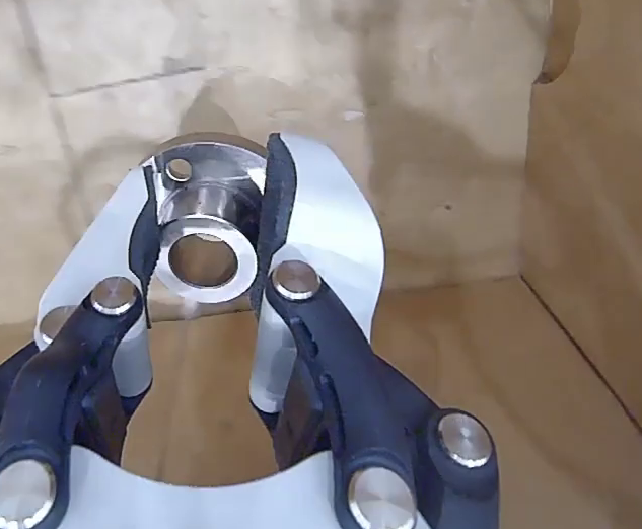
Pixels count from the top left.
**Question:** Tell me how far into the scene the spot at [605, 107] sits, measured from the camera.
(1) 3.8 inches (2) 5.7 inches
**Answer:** 2

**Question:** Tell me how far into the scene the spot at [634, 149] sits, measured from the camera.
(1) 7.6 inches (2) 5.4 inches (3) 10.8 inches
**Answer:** 2

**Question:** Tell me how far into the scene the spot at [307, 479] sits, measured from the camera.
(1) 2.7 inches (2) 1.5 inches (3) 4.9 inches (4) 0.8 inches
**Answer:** 1

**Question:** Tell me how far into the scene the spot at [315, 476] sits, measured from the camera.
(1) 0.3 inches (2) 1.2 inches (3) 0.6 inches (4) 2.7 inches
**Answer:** 4

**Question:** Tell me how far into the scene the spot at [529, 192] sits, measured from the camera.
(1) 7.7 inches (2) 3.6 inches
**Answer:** 1

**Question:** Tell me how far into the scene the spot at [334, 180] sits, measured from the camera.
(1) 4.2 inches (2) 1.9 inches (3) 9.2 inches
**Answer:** 1

